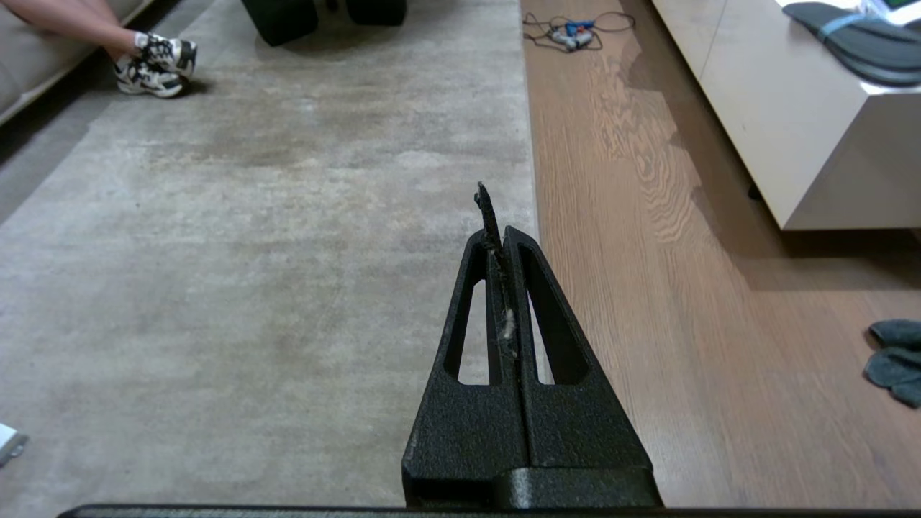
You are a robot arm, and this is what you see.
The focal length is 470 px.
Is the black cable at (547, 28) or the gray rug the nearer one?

The gray rug

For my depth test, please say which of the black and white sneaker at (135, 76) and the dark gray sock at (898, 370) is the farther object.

The black and white sneaker

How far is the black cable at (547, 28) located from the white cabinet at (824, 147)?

About 126.1 cm

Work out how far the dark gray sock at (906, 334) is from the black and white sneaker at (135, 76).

About 218.5 cm

